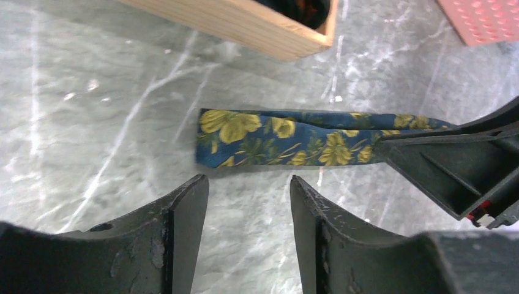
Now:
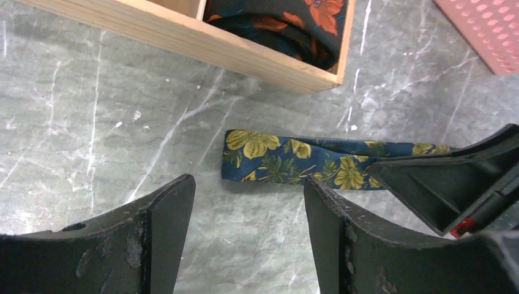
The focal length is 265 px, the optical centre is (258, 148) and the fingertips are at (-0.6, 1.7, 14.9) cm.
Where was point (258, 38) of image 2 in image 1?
out of view
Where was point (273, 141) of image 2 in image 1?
[253, 121]
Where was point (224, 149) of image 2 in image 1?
[198, 130]
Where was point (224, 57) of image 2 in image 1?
[198, 13]
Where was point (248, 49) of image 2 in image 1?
[228, 1]
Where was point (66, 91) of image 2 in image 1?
out of view
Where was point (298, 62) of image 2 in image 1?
[284, 18]
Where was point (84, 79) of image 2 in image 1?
[13, 37]
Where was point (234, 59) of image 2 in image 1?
[209, 15]
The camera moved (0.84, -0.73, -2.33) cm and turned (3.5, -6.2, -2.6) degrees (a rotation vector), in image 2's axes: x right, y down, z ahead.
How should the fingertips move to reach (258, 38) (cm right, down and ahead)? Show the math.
Same point in image 1: out of view, so can't triangulate
Depth ≈ 17.8 cm
Right of the camera = (x - centre x) * depth / focal length = (258 - 258) * 17.8 / 265 = 0.0 cm
Down from the camera = (y - centre y) * depth / focal length = (38 - 148) * 17.8 / 265 = -7.4 cm
From the fingertips = (right, down, depth) - fingertips = (0.0, -7.4, 17.8) - (-0.6, 1.7, 14.9) = (0.6, -9.1, 2.9) cm
Between the fingers? no
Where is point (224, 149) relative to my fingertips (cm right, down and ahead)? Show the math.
Same point in image 1: (198, 130)
Lens distortion: small
Corrected for the turn = (198, 130) rotated by (-3.5, 6.2, 2.6) degrees = (228, 144)
Shift in y = 144 - 149 = -5 px, too small to triangulate
Depth ≈ 20.3 cm
Right of the camera = (x - centre x) * depth / focal length = (224 - 258) * 20.3 / 265 = -2.6 cm
Down from the camera = (y - centre y) * depth / focal length = (149 - 148) * 20.3 / 265 = 0.1 cm
From the fingertips = (right, down, depth) - fingertips = (-2.6, 0.1, 20.3) - (-0.6, 1.7, 14.9) = (-2.0, -1.6, 5.4) cm
Between the fingers? no
